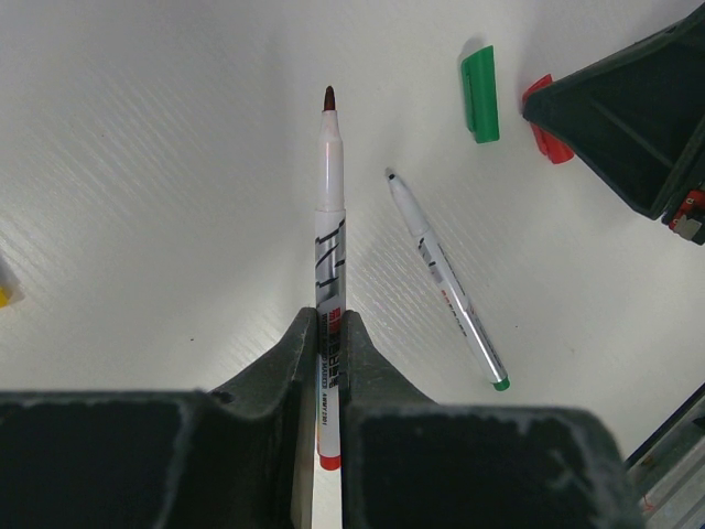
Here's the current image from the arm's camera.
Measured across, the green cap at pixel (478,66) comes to 0.6 inches.
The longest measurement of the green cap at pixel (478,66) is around 1.5 inches.
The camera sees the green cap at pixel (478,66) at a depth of 7.5 inches.
